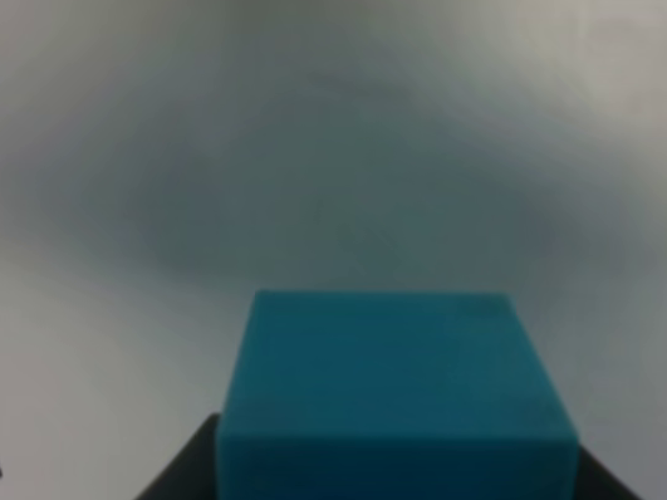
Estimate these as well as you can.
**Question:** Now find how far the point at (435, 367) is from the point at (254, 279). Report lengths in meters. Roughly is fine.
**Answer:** Just about 0.07 m.

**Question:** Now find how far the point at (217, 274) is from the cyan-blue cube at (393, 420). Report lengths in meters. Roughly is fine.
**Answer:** Just about 0.08 m.

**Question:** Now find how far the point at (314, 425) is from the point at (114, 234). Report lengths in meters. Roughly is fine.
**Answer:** Just about 0.08 m.

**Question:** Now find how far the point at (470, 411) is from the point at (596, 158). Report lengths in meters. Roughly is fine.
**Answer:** Just about 0.07 m.

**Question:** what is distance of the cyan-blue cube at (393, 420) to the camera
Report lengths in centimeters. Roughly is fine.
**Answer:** The cyan-blue cube at (393, 420) sits about 9 cm away.

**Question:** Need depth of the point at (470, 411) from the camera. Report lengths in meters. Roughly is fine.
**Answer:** Estimated at 0.09 m.

